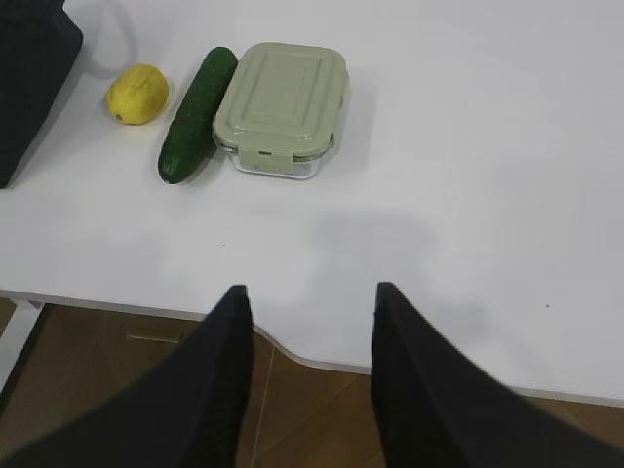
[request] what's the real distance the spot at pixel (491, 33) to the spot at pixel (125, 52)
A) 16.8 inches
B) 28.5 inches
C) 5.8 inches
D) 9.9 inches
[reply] A
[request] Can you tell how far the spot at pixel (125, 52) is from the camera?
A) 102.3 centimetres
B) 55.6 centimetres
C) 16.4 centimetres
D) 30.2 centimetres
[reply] B
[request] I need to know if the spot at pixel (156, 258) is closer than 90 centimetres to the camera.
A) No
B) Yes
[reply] B
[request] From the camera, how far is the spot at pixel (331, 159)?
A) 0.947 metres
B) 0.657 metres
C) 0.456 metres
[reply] C
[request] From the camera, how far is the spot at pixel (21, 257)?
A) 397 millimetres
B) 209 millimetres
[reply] A
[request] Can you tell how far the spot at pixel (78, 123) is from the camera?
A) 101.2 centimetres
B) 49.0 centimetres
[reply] B
